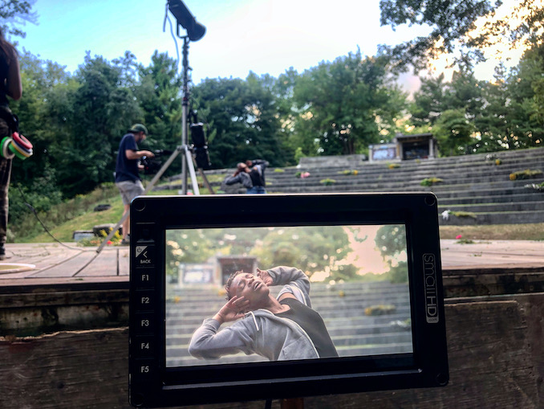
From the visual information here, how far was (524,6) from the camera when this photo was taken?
1.54 m

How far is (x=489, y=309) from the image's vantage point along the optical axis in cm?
111

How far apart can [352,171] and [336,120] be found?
41.5 feet

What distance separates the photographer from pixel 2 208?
1794 mm

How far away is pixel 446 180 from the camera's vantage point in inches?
310

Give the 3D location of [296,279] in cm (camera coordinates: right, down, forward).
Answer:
(4, 12, 62)

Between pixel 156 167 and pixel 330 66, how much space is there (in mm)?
21700

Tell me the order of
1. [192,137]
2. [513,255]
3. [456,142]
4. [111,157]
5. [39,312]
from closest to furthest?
1. [39,312]
2. [513,255]
3. [192,137]
4. [456,142]
5. [111,157]

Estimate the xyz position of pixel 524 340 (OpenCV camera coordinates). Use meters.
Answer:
(0.73, 0.39, 1.12)

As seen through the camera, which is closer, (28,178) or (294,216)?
(294,216)

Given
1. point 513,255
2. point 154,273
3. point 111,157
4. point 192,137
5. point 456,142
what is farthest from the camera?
point 111,157

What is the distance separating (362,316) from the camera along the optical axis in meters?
0.62

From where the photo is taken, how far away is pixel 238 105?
73.6 feet

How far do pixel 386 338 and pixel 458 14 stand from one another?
1.75 metres

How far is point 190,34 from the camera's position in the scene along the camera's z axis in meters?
2.47

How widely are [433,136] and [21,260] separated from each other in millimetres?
14054

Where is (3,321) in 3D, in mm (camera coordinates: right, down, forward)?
(-666, 289, 965)

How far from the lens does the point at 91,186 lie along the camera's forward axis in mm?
15562

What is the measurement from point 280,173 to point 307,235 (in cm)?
1097

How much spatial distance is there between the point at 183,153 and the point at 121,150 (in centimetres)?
118

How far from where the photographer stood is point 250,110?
2316cm

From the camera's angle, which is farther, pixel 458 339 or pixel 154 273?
pixel 458 339

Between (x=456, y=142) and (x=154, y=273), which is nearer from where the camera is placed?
(x=154, y=273)
